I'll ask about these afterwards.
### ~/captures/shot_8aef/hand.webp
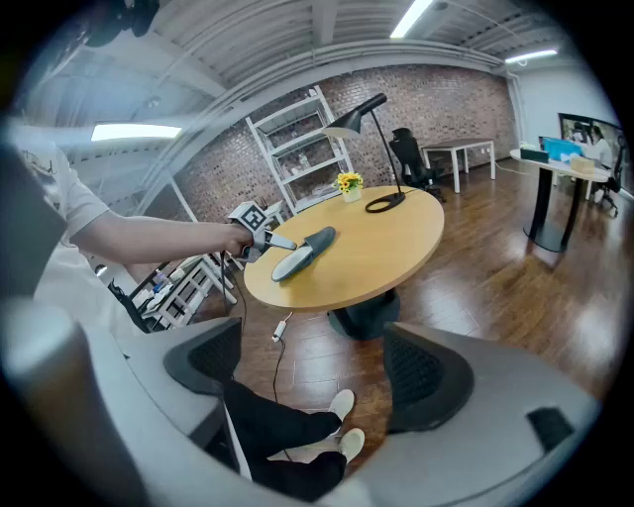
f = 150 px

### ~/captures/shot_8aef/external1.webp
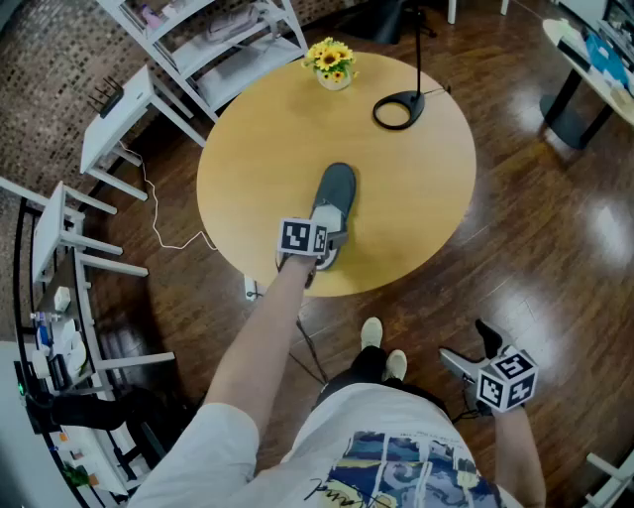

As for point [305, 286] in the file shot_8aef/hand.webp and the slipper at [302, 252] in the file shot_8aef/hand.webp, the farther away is the slipper at [302, 252] in the file shot_8aef/hand.webp.
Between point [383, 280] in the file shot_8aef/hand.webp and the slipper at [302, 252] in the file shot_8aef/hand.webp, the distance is 31 cm.
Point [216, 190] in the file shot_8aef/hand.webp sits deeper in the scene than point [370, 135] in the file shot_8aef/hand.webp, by 45 cm.
